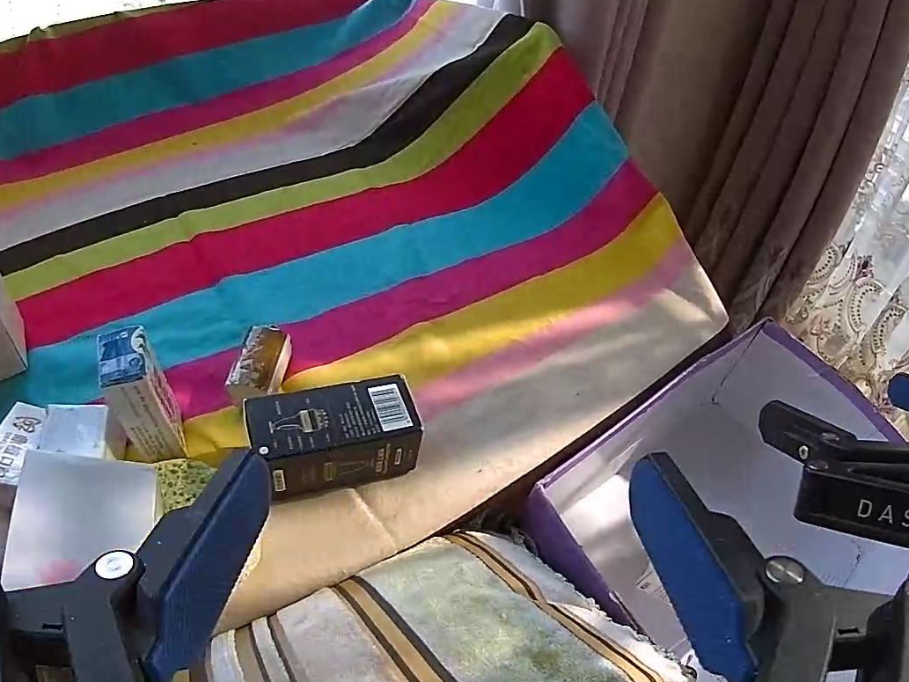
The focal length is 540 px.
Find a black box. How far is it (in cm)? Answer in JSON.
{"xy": [333, 435], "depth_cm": 24.5}
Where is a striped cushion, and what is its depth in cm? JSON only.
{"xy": [457, 668], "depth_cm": 15.5}
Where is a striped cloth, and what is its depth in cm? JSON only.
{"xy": [280, 192], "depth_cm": 47.3}
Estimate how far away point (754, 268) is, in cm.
97.2
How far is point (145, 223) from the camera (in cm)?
41.3
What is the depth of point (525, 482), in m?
0.297
